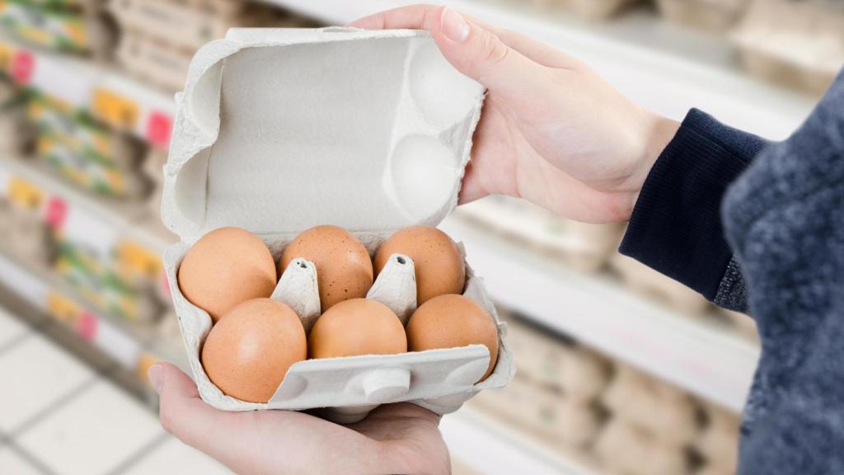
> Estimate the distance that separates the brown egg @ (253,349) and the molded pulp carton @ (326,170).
around 13.3 centimetres
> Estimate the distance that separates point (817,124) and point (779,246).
around 3.8 centimetres
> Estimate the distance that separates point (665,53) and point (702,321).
around 15.9 centimetres
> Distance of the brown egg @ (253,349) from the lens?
around 50.3 centimetres
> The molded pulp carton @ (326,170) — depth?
around 60.6 centimetres
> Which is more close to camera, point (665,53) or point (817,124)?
point (817,124)
